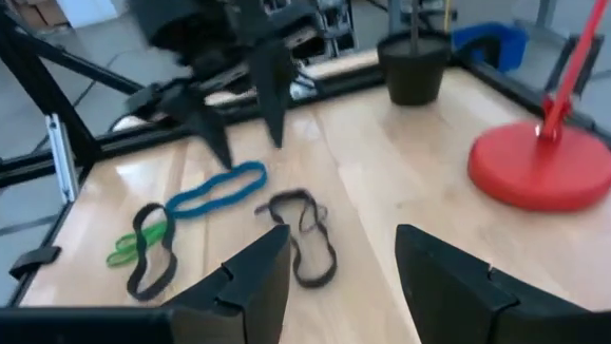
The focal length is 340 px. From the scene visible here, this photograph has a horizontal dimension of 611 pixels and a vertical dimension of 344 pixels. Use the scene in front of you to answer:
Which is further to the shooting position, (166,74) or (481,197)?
(166,74)

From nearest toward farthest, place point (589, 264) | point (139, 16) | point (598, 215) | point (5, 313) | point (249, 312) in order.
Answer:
point (5, 313), point (249, 312), point (139, 16), point (589, 264), point (598, 215)

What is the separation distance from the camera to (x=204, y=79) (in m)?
0.291

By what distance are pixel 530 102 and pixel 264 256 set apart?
0.548m

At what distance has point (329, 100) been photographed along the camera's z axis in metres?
0.642

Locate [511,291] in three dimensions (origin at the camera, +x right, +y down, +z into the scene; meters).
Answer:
(0.039, 0.022, 0.063)

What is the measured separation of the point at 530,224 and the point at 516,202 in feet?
0.091

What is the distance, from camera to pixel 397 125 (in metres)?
0.537

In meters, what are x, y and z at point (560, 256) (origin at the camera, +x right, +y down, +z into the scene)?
(0.239, 0.079, 0.312)

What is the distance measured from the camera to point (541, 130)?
36.6cm

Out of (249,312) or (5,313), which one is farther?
(249,312)

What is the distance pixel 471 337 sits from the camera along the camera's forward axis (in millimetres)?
65

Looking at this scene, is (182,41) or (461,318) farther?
(182,41)

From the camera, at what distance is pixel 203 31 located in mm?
265

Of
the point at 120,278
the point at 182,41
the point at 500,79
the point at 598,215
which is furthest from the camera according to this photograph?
the point at 500,79

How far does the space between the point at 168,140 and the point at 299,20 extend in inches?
18.03

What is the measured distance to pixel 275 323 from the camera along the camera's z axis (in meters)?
0.083

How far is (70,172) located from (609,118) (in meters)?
2.176

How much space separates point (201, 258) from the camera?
0.398 m

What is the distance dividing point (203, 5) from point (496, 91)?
1.644 ft

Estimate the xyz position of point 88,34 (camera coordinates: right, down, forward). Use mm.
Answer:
(-2940, -1863, 4638)

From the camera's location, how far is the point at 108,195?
21.32 inches

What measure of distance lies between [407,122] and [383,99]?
0.090 m
